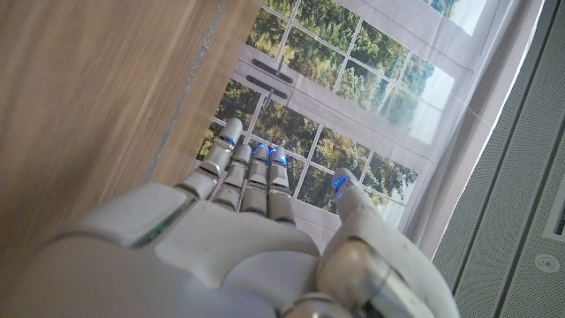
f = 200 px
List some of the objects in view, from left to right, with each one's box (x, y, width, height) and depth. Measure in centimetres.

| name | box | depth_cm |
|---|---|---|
| brown wooden panel | [152, 1, 108, 182] | 38.6 |
| grey perforated panel | [433, 0, 124, 289] | 119.4 |

